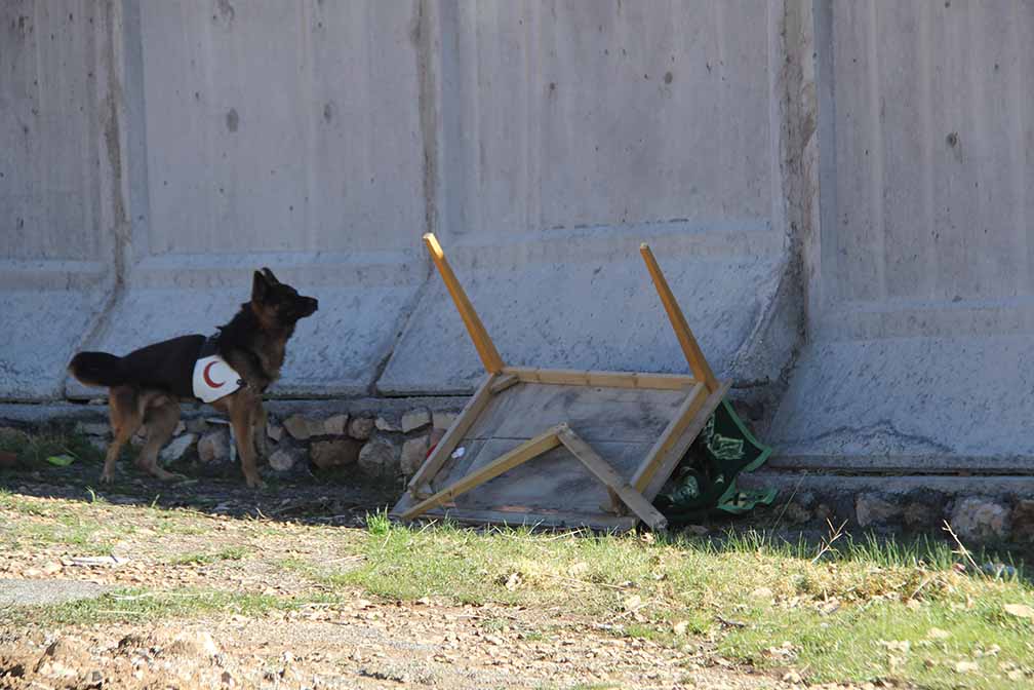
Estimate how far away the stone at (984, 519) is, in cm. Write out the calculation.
Edge pixels: (949, 520), (1009, 520)
True size ≈ 26.9 cm
Apparent size = 1009 − 949 = 60 px
Focal length ≈ 3040 px
Distance = focal length × true size ÷ apparent size = 3040 × 26.9 ÷ 60 = 1362.9 cm
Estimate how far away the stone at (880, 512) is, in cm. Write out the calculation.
Edge pixels: (854, 509), (901, 509)
True size ≈ 21.7 cm
Apparent size = 901 − 854 = 47 px
Distance = focal length × true size ÷ apparent size = 3040 × 21.7 ÷ 47 = 1403.6 cm
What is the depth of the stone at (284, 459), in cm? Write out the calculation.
Edge pixels: (267, 459), (299, 459)
True size ≈ 19.6 cm
Apparent size = 299 − 267 = 32 px
Distance = focal length × true size ÷ apparent size = 3040 × 19.6 ÷ 32 = 1862.0 cm
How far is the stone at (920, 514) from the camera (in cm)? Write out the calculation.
Edge pixels: (903, 518), (942, 518)
True size ≈ 18.0 cm
Apparent size = 942 − 903 = 39 px
Distance = focal length × true size ÷ apparent size = 3040 × 18.0 ÷ 39 = 1403.1 cm
